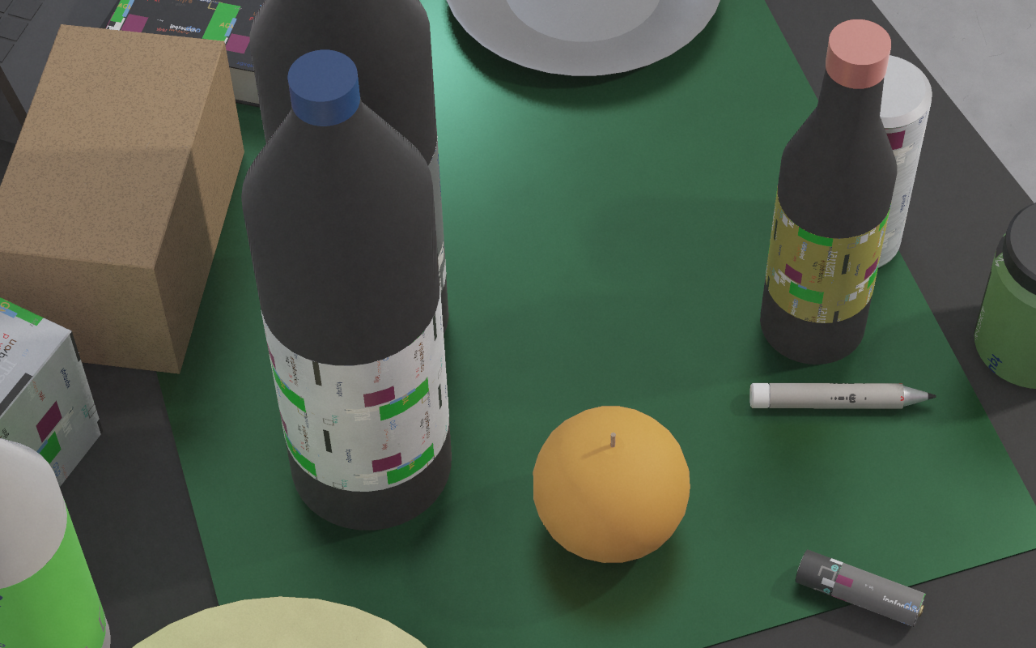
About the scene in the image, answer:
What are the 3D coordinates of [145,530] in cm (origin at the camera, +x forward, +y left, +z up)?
(115.4, 20.0, -11.1)

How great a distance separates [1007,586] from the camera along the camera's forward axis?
1.128 m

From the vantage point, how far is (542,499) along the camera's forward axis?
3.618 ft

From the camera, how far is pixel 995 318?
117.2 centimetres

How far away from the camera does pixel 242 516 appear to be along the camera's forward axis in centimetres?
115.7

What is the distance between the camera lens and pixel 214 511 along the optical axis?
1.159 meters

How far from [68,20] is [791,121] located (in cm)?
45.8

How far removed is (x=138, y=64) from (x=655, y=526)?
0.398 metres

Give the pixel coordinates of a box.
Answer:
(121, 192)

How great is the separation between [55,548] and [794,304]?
420 millimetres

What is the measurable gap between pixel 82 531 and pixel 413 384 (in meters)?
0.222

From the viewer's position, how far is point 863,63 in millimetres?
1031

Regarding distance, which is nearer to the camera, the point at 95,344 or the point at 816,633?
the point at 816,633

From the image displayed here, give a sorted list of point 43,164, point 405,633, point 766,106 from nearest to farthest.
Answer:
point 405,633 → point 43,164 → point 766,106

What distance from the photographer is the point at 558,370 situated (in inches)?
47.62

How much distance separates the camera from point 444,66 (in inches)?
52.96

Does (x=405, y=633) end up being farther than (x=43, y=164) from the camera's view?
No

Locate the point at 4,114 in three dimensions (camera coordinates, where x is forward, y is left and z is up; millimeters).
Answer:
(1279, 306, 125)

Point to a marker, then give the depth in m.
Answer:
(834, 395), 1.182 m
